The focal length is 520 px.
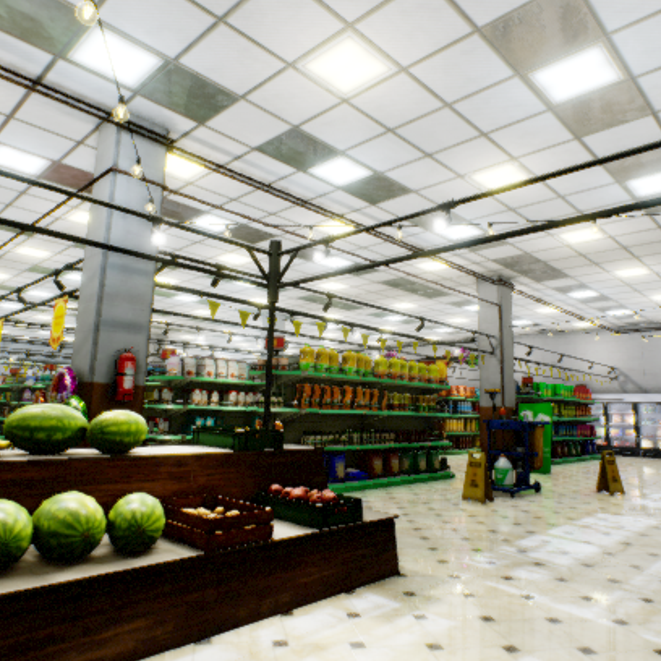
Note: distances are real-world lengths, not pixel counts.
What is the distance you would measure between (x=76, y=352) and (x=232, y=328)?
58.8ft

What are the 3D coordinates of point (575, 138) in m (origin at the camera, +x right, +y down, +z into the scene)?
(3.29, -2.58, 6.86)

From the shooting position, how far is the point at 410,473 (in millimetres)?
10154

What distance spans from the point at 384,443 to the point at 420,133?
5526 mm

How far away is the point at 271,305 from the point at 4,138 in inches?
183

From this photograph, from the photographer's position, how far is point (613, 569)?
184 inches

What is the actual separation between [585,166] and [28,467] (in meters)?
4.56

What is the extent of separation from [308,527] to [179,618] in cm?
114

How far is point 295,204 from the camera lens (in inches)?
371

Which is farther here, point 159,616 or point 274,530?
point 274,530

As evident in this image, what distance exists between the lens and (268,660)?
2818 millimetres

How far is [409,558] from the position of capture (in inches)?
191

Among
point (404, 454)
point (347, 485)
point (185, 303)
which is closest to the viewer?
point (347, 485)

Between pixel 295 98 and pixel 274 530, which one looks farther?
pixel 295 98

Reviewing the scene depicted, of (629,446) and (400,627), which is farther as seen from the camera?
(629,446)

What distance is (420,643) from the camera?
3.06 m

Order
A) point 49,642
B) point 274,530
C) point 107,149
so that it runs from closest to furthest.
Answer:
point 49,642, point 274,530, point 107,149

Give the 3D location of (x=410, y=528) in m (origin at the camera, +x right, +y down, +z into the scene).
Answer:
(0.93, 2.30, 6.08)

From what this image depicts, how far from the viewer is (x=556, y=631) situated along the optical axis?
3.30m

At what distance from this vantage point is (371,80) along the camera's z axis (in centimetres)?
578

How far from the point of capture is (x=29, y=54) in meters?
5.53

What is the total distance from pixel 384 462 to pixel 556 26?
7363 mm

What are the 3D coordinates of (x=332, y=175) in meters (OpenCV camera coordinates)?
(0.04, -2.47, 8.19)
